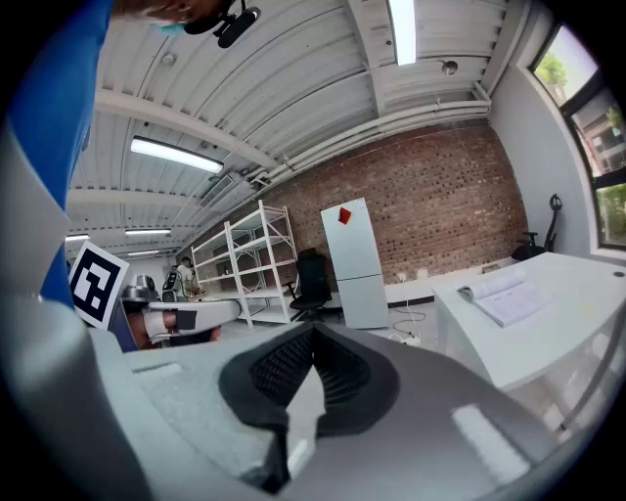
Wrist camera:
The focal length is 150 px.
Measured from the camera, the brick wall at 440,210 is 1.63 meters away.
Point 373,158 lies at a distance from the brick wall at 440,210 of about 1.25 meters.
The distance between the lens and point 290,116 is 1.58 meters.
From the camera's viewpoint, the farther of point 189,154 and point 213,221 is point 213,221.
